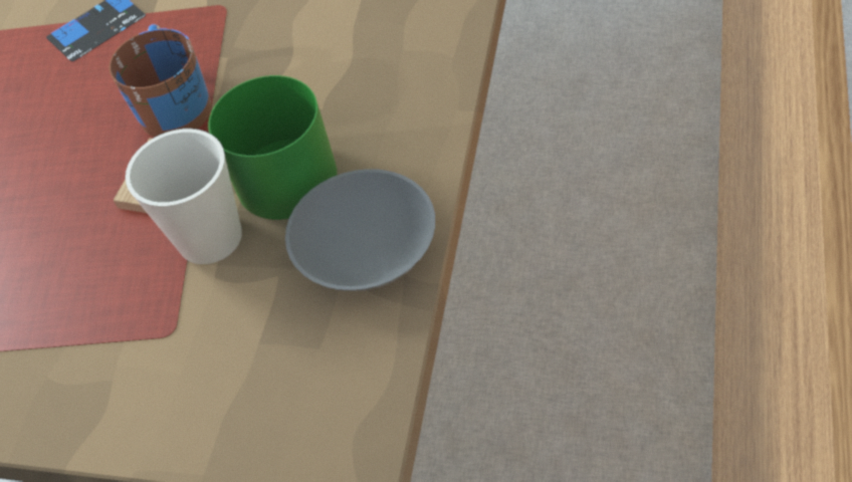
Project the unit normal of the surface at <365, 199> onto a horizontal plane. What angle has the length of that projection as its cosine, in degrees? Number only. 48
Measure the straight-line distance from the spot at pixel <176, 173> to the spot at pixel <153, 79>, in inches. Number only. 6.3
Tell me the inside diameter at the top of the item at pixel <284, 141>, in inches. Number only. 3.3
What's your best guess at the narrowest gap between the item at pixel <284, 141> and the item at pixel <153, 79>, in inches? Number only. 2.4
